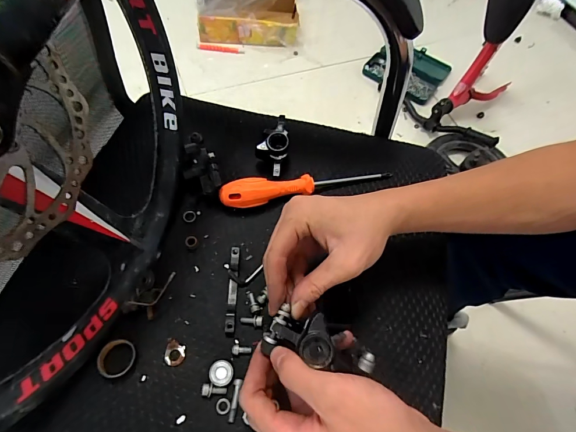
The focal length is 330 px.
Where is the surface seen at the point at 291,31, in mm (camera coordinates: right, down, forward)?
(10, -647, 1163)

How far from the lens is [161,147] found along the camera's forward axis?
0.354 m

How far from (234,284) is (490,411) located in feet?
2.366

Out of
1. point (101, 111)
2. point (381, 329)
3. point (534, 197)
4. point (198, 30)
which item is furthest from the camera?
point (198, 30)

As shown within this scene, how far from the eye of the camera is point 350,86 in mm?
1153

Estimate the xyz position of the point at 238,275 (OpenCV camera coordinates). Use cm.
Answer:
(-5.3, 6.3, 34.8)

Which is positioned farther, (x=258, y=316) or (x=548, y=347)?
(x=548, y=347)

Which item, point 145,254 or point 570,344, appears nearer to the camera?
point 145,254

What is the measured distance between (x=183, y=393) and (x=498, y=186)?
1.069 feet

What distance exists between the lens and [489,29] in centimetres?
86.7

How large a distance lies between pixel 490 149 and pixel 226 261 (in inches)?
36.87

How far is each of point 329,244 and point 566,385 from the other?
0.829 meters

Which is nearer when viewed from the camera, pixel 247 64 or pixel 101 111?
pixel 101 111

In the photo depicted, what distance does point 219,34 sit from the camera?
1.165 m

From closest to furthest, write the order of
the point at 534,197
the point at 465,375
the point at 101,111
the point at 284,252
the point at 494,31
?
the point at 284,252 < the point at 534,197 < the point at 101,111 < the point at 465,375 < the point at 494,31

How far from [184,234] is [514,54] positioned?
151.2 centimetres

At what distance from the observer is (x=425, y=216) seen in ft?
0.939

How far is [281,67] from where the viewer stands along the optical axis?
1.168 m

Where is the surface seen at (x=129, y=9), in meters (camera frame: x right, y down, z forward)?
(-0.145, -0.187, 0.294)

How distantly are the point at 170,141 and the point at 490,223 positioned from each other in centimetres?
32.3

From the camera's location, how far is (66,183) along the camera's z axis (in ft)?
0.750

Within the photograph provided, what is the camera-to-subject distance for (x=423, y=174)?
418 mm

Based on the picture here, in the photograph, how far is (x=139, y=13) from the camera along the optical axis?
0.299 metres
